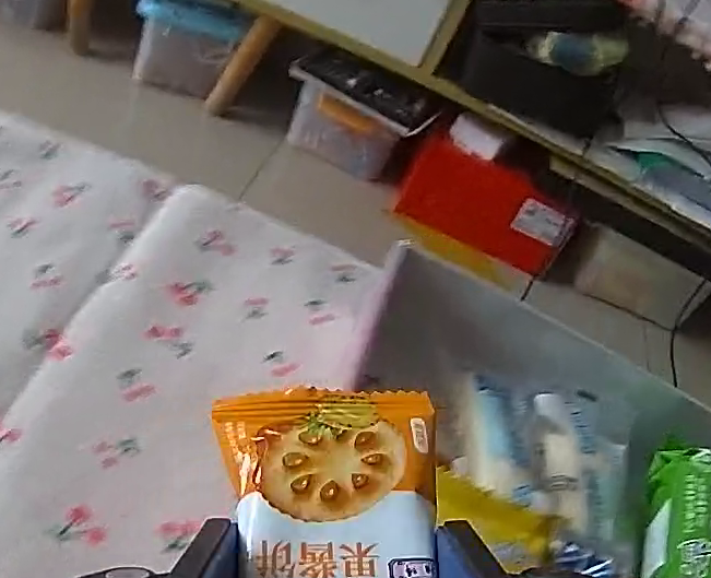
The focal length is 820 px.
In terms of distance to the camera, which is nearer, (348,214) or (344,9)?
(344,9)

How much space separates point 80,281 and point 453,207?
0.803 meters

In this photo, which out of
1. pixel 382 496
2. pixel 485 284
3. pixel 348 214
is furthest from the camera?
pixel 348 214

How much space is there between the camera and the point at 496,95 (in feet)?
3.194

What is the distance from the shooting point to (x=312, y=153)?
111.2 cm

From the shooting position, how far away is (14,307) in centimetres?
28.3

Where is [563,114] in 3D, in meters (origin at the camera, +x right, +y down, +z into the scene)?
(0.254, -0.217, 0.965)

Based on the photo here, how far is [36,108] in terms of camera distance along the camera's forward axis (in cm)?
96.0

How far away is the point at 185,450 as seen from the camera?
0.878 ft

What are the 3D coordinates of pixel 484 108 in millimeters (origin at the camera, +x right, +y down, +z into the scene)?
(160, -225, 991)

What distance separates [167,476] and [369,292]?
147mm

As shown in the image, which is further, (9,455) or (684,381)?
(684,381)

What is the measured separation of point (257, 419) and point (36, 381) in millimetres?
139

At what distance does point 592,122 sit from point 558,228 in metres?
0.155

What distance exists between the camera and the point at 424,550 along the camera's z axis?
0.143 m

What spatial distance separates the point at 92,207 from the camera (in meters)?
0.342

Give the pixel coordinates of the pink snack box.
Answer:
(399, 309)

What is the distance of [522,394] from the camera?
332 mm
